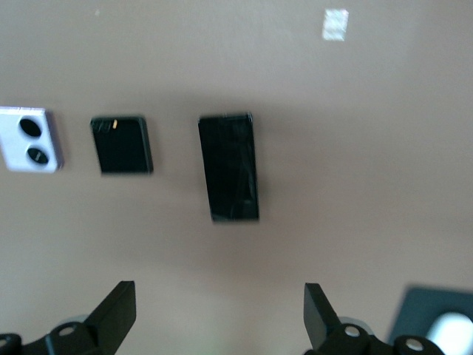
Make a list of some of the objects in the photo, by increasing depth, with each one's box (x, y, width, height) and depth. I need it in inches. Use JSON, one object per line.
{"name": "clear tape piece", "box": [322, 9, 27, 32], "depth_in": 12.7}
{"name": "black smartphone", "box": [198, 113, 61, 108], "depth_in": 14.7}
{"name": "black smartphone", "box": [90, 115, 63, 59], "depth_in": 15.4}

